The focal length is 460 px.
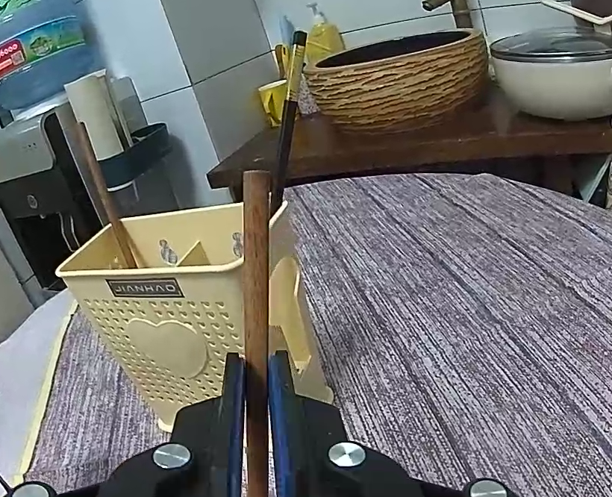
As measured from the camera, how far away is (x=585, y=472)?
207 mm

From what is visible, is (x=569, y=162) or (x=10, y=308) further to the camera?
(x=10, y=308)

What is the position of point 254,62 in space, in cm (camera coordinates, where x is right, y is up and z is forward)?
(-12.6, 48.2, 111.8)

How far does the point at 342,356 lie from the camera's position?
35.8 cm

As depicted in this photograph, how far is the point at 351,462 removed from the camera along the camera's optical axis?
7.3cm

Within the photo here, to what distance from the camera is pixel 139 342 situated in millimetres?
265

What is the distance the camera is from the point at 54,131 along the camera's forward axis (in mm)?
755

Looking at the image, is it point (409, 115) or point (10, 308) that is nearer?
point (409, 115)

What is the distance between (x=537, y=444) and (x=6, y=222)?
1.141 metres

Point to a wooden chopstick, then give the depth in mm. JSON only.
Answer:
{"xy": [254, 273], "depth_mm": 118}

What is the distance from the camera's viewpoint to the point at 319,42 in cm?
107.5

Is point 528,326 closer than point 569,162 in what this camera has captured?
Yes

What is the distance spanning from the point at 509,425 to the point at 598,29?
2.236 ft

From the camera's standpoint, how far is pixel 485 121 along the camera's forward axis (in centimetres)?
74.9

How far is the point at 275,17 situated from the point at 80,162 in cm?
67.4

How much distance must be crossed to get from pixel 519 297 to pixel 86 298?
0.329 m

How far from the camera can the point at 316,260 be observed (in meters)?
0.496

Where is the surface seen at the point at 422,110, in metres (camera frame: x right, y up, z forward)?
(0.206, 0.237, 0.759)
